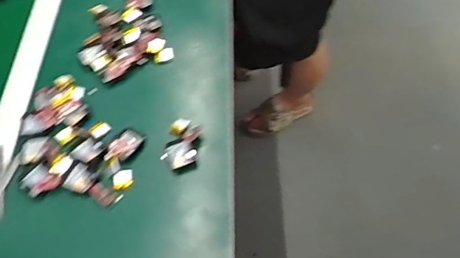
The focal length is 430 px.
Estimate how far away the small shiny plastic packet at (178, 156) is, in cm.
56.7
